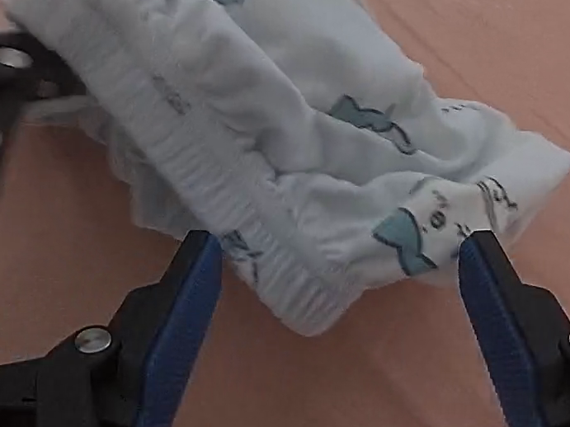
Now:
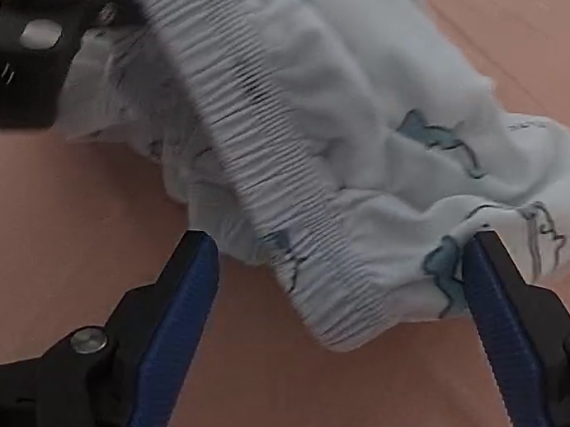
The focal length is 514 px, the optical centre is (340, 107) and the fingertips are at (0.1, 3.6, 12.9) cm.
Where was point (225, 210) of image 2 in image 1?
[165, 197]
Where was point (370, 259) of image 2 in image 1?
[324, 239]
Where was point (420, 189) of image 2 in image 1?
[355, 166]
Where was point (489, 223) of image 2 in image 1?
[443, 195]
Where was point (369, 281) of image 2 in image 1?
[327, 260]
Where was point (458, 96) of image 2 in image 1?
[390, 82]
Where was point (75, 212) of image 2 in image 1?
[30, 192]
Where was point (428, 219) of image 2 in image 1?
[369, 192]
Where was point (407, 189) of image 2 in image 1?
[342, 167]
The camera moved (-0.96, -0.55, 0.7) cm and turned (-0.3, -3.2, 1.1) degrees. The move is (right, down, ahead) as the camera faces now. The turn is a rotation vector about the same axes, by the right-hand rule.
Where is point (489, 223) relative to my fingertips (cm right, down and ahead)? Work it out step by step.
Match in image 1: (443, 195)
Lens distortion: too large to triangulate
Estimated depth ~ 12.9 cm
Right of the camera ~ 3.9 cm
Down from the camera ~ 3.1 cm
Offset = (right, down, depth) - fingertips = (3.9, 3.1, 12.9) - (0.1, 3.6, 12.9) = (3.8, -0.5, 0.0) cm
Between the fingers? maybe
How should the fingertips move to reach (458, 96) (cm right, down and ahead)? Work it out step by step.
Match in image 1: (390, 82)
Lens distortion: small
Without the rotation = (390, 82) rotated by (0.3, 3.2, -1.1) degrees = (419, 78)
Parallax in x = 419 - 458 = -39 px
Pixels from centre = 419 - 340 = 79 px
Depth = (focal length * move right - pixels from centre * move ahead) / parallax = (514 * (-0.96) - 79 * 0.7) / (-39) = (-493.44 - 55.3) / (-39) = -548.74 / (-39) = 14.1 cm
Right of the camera = (x - centre x) * depth / focal length = (458 - 340) * 14.1 / 514 = 3.2 cm
Down from the camera = (y - centre y) * depth / focal length = (96 - 107) * 14.1 / 514 = -0.3 cm
Offset = (right, down, depth) - fingertips = (3.2, -0.3, 14.1) - (0.1, 3.6, 12.9) = (3.1, -3.9, 1.2) cm
Between the fingers? no
